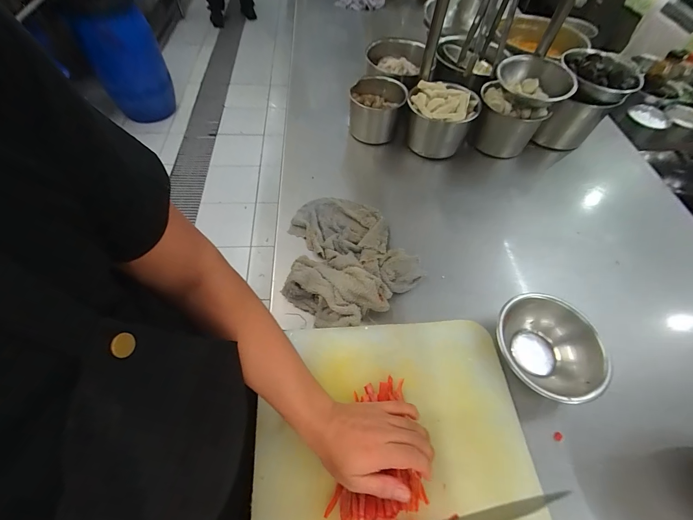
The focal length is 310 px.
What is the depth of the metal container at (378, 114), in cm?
74.1
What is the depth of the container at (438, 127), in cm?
73.1
